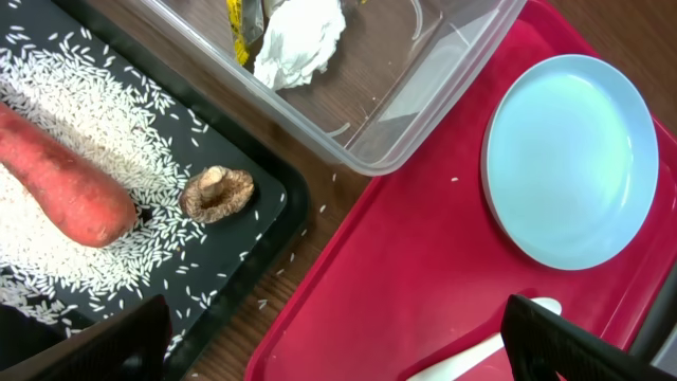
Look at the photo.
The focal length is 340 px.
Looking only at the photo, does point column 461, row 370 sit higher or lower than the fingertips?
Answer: Lower.
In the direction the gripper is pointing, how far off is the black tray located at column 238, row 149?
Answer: 0.160m.
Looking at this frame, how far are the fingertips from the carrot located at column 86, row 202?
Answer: 0.168m.
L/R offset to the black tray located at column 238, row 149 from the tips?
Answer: Left 0.071m.
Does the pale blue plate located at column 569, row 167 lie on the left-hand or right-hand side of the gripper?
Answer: Right.
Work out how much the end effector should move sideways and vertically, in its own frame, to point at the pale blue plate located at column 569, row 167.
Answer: Right 0.213m, down 0.047m.
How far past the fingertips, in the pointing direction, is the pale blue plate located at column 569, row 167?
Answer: 0.222m.
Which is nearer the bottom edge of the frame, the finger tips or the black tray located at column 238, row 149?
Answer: The finger tips.
